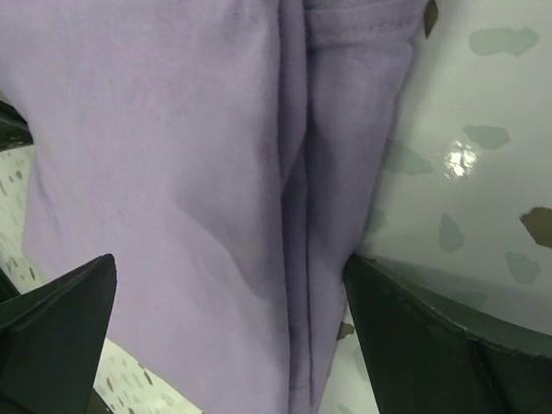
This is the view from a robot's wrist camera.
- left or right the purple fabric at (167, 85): Left.
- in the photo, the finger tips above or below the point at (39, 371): Above.
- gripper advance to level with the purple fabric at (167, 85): 4.5 centimetres.
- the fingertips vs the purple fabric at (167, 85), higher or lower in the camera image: Lower.
